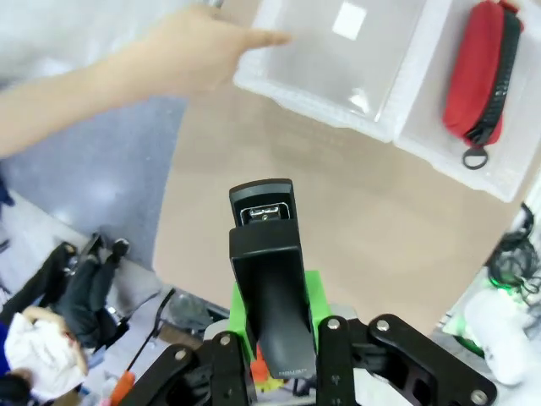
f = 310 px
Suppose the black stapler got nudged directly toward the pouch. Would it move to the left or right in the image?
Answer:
right
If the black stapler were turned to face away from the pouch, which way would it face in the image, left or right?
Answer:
left
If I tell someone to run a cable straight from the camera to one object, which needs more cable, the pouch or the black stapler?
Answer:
the pouch
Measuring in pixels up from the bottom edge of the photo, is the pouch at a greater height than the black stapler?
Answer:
yes
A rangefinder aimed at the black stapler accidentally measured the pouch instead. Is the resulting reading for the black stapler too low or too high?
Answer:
too high
